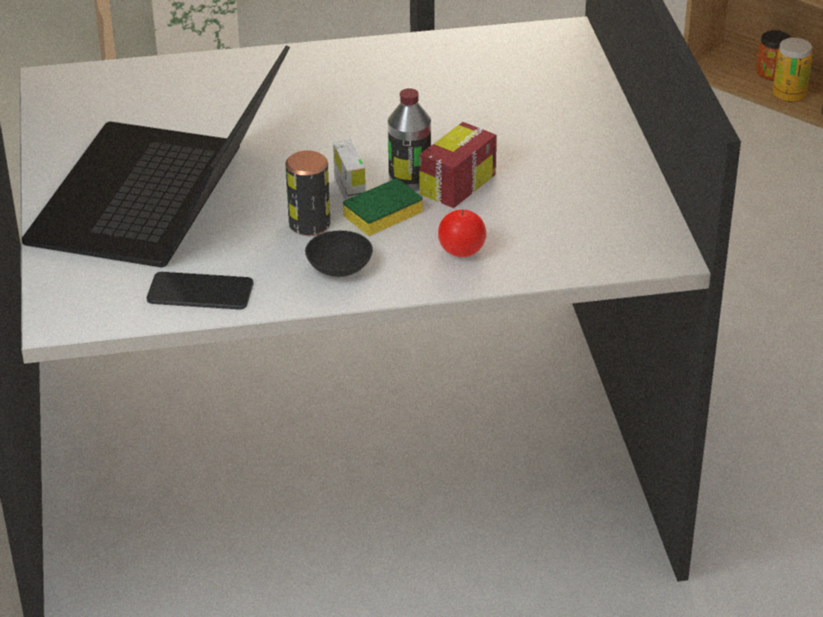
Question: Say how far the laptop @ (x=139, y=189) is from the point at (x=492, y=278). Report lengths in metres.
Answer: Approximately 0.60 metres.

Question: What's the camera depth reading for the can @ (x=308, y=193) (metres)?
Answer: Approximately 2.91 metres.

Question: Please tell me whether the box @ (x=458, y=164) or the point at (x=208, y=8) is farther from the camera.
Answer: The point at (x=208, y=8).

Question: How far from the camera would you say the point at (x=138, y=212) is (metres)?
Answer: Approximately 2.99 metres.

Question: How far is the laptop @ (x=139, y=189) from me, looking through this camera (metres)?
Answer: Approximately 3.04 metres.

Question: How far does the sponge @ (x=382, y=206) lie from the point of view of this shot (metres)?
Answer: Approximately 2.97 metres.

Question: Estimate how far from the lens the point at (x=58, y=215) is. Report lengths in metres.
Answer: Approximately 2.99 metres.

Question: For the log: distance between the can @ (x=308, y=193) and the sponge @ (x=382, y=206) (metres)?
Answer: Approximately 0.13 metres.

